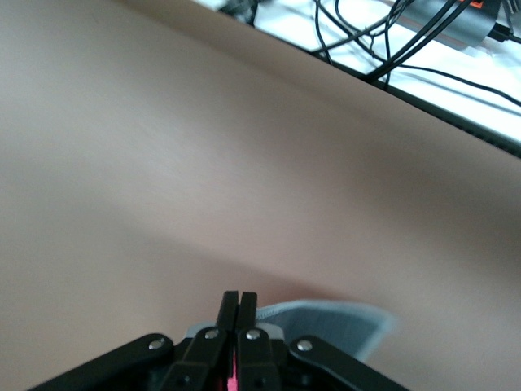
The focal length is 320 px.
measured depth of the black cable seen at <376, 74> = 330 mm.
